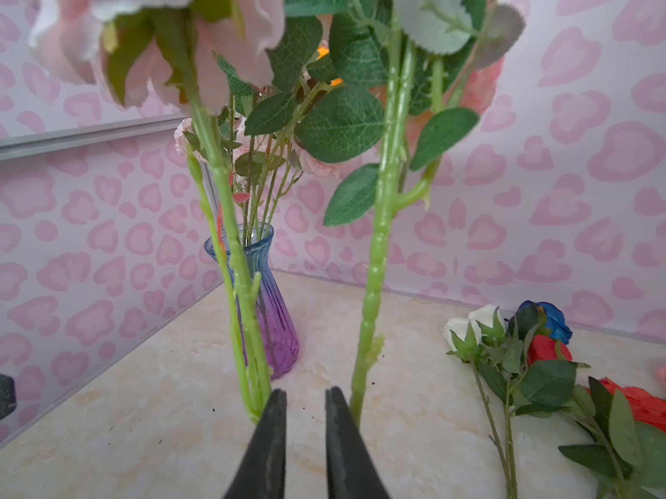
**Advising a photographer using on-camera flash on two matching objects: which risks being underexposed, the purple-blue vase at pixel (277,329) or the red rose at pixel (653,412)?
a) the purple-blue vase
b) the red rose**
a) the purple-blue vase

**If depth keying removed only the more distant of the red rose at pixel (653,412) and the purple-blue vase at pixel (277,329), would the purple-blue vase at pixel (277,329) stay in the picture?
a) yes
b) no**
b) no

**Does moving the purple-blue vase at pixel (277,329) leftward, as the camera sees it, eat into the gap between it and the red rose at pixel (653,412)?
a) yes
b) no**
b) no

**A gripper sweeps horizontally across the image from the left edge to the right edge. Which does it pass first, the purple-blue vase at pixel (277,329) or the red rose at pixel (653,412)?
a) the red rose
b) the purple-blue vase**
b) the purple-blue vase

